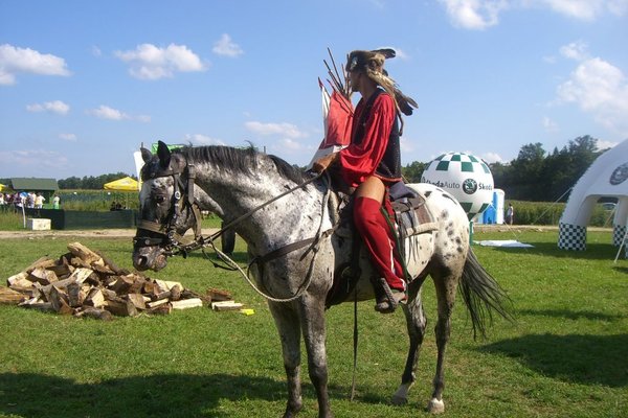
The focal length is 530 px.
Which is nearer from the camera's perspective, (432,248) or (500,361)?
(432,248)

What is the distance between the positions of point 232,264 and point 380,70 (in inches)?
79.4

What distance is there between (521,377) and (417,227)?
2382mm

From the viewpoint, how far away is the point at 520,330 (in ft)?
25.4

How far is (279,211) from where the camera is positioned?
13.0 feet

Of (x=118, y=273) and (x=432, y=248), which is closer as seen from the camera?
(x=432, y=248)

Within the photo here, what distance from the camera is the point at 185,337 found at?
7305mm

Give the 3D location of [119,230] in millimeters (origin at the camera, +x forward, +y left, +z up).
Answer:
(26141, 9576, -1058)

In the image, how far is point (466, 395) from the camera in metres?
5.28

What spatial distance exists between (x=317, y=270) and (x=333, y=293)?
351 millimetres

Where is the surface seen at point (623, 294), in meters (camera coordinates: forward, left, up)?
(10.84, -6.32, -1.74)

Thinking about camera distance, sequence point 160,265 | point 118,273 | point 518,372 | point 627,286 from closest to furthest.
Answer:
point 160,265 → point 518,372 → point 118,273 → point 627,286

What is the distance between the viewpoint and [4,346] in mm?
6621

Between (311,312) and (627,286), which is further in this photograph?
(627,286)

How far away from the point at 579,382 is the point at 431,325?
271 centimetres

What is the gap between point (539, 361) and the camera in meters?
6.32

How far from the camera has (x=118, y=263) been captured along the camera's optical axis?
14055mm

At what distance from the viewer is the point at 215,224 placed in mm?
28688

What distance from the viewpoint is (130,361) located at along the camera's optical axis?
20.4 feet

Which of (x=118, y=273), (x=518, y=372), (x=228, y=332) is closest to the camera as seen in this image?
(x=518, y=372)

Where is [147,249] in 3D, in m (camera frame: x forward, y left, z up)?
(3.60, 1.13, -0.27)

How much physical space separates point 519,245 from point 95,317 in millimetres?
17223

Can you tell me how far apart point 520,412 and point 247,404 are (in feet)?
8.23
